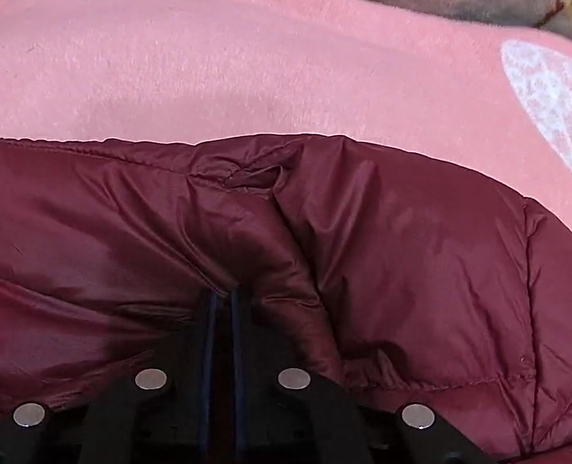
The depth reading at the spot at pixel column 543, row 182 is 6.5 inches.
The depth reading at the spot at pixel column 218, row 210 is 4.5 inches.
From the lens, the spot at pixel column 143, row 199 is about 4.5 inches away.
